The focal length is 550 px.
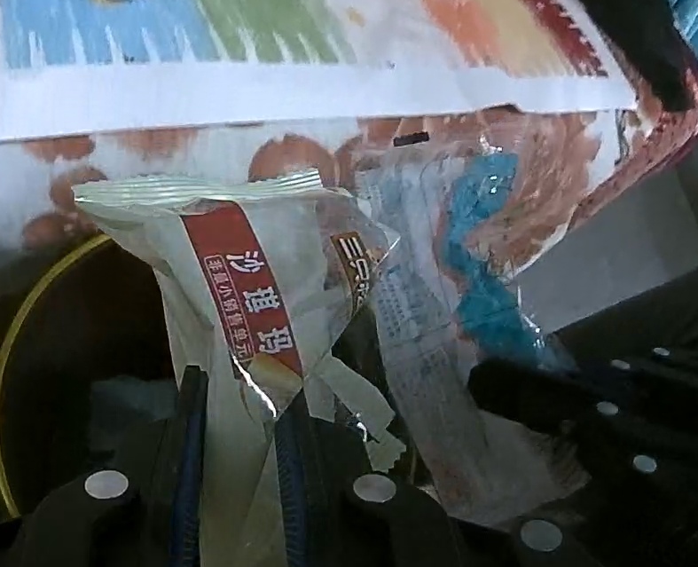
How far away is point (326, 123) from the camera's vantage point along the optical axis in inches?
13.09

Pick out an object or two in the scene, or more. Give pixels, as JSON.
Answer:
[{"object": "red-banded clear snack wrapper", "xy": [236, 287]}]

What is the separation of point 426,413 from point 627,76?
1.968ft

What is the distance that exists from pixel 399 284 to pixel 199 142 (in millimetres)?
158

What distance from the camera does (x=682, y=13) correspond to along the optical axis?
0.871m

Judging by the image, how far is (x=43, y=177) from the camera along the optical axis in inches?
9.42

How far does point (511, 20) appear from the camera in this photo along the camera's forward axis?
50.2 cm

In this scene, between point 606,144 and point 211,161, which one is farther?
point 606,144

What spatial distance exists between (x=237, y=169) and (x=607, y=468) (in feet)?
0.840

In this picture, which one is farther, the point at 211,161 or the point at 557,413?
the point at 211,161

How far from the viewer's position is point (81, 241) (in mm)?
285

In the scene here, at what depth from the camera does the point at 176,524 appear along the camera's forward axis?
7.2 centimetres

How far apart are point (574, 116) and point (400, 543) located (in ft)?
1.767

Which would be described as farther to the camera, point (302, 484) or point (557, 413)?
point (557, 413)

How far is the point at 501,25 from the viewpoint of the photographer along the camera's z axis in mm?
487

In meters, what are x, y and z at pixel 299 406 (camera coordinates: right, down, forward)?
(-0.009, 0.024, 0.104)

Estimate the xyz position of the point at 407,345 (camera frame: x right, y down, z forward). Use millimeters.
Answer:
(21, 22, 192)

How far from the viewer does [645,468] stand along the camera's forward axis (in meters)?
0.117
